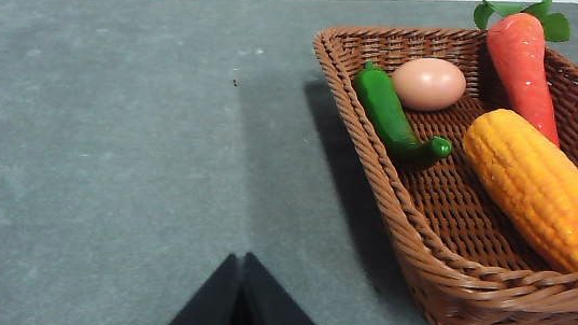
If I tell someone standing where the camera is to look right of the green pepper seen at (390,111) to find the corn, is that correct advice?
=> Yes.
Suppose a hand passes sideways just in front of the lens, blocking the green pepper seen at (390,111) later than the corn. From which side, left or right, did it enter?
=> Right.
If the gripper moved a little to the left in this view, would it get closer to the peach-brown egg seen at (427,84)?
=> No.
If the photo is revealed on screen with an upward wipe, which of the green pepper seen at (390,111) or the corn shows up first?
=> The corn.
